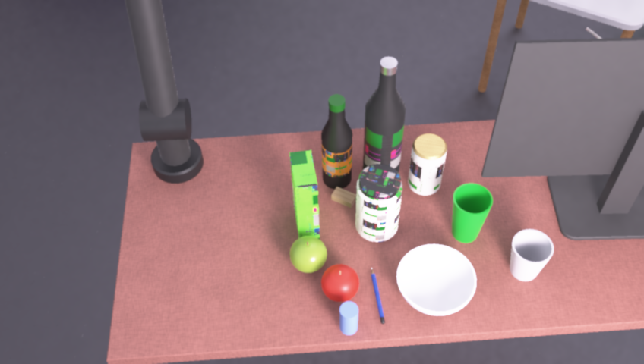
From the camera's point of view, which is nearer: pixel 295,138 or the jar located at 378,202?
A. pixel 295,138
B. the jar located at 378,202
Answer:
B. the jar located at 378,202
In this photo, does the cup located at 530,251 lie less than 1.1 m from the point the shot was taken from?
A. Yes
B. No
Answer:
B. No
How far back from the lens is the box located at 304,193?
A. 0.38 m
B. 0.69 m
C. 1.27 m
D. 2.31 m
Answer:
C. 1.27 m
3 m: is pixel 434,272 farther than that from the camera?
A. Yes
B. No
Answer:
B. No
